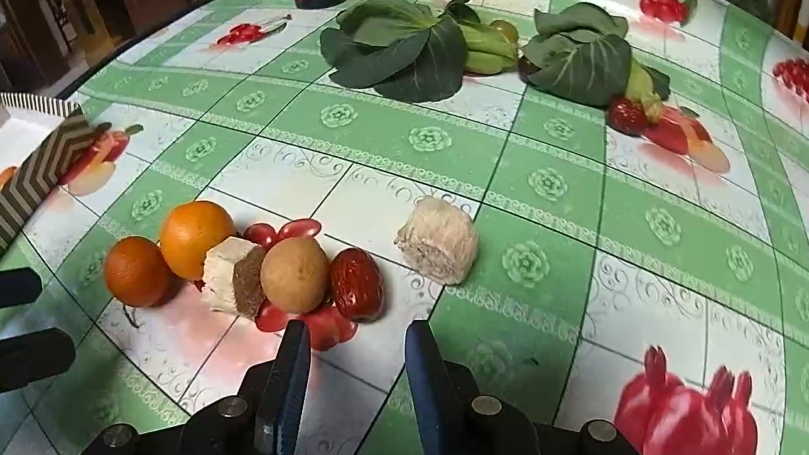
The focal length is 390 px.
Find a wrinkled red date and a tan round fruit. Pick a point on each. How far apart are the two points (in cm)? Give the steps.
Wrinkled red date: pixel (356, 286), depth ≈ 13.4 cm
Tan round fruit: pixel (293, 269), depth ≈ 13.4 cm
Difference across the image ≈ 2.3 cm
Depth difference = 13.4 - 13.4 = 0.0 cm
Straight-line distance = sqrt(difference across the image^2 + depth difference^2) = sqrt(2.3^2 + 0.0^2) = 2.3 cm
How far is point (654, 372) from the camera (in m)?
0.111
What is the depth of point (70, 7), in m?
1.488
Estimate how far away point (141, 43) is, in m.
0.392
